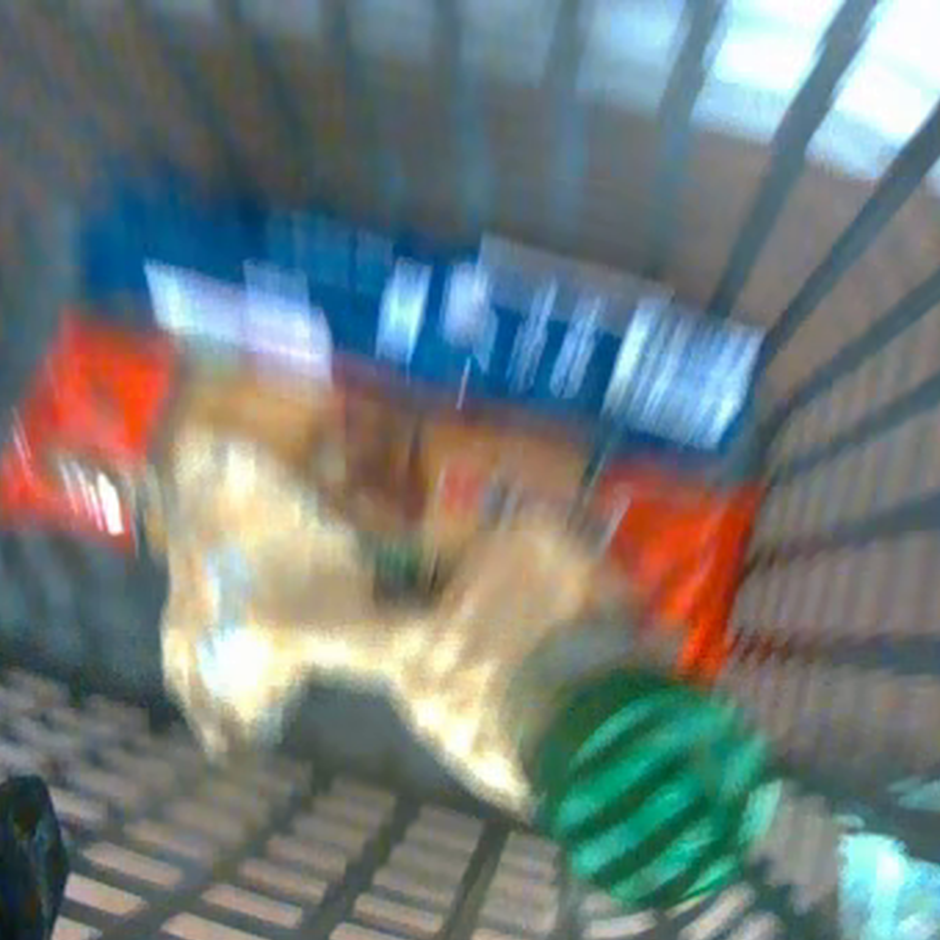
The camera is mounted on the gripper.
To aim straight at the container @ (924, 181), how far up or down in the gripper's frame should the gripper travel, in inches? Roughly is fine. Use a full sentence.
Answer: To bring the jaws onto the container vertically in the wrist view, the gripper should travel 2 inches up.
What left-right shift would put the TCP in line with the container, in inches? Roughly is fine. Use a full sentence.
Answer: Compared with the fingertips, the container sits off to the side by 4 inches to the right.
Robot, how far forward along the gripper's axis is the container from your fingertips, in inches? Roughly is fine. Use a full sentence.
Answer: Only counting the approach direction, the container is forward of the fingertip plane by 7 inches.
